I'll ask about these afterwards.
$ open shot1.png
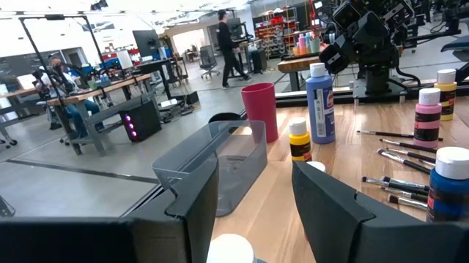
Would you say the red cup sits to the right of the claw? Yes
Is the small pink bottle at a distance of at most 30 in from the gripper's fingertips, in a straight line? Yes
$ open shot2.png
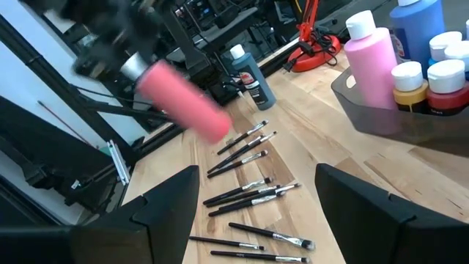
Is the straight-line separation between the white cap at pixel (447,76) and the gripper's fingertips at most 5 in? No
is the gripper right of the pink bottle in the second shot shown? No
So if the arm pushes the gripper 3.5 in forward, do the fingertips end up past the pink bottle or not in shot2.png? No
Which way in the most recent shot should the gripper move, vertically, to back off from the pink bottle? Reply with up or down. Down
